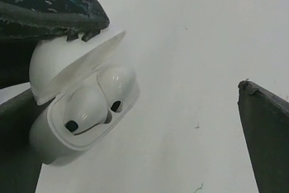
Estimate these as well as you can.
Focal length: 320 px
<question>Find the left/right offset of the open white case at (80, 107) relative to the tips of the gripper.</question>
<answer>0.020m to the left.</answer>
<question>The open white case at (80, 107) is how far from the camera?</question>
<answer>0.100m.</answer>
<question>Give me the fingertip distance to the white earbud at (113, 85).</question>
<answer>0.037m.</answer>
